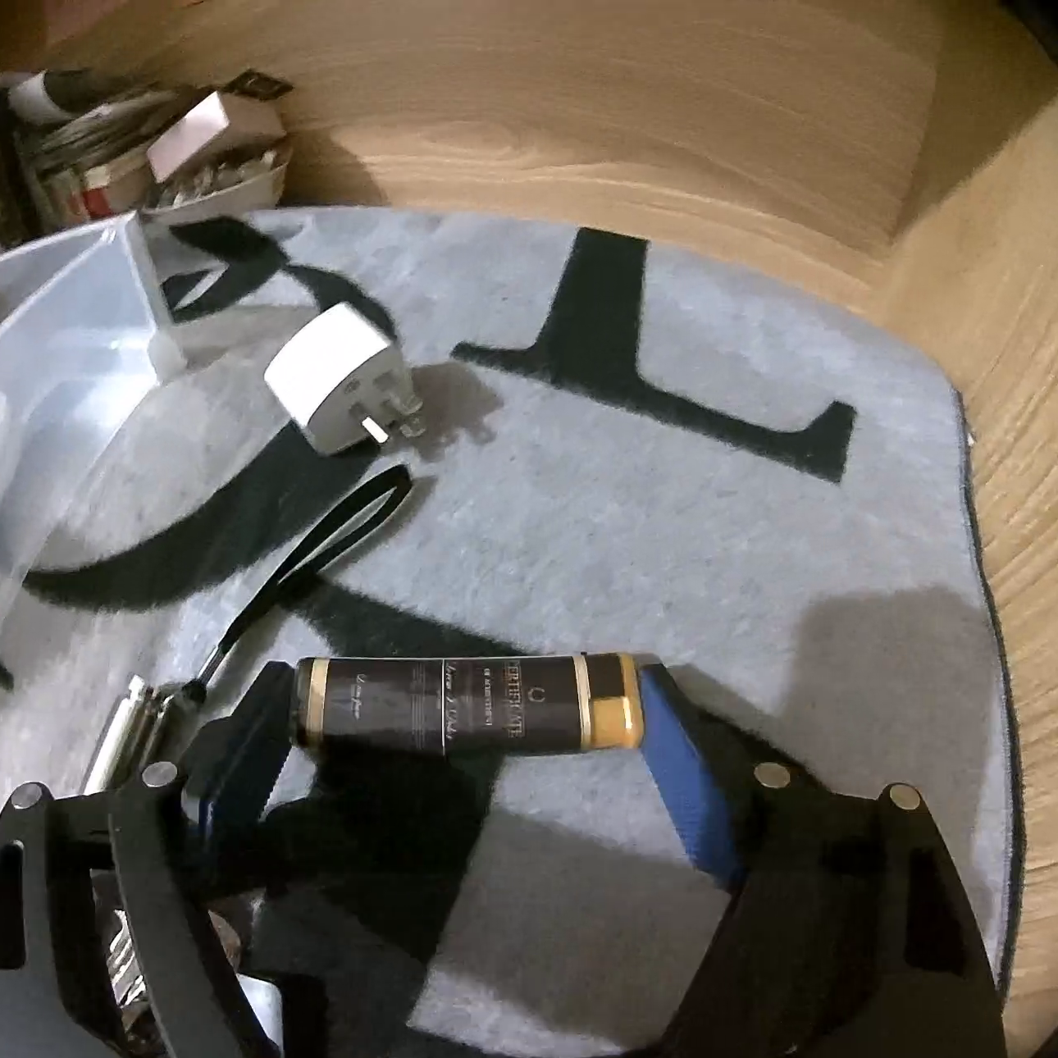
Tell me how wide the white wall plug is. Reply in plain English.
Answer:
39 mm wide.
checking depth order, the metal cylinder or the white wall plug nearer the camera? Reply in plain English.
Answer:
The closer one is the metal cylinder.
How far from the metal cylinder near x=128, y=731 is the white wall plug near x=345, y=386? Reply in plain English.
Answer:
The distance is about 112 mm.
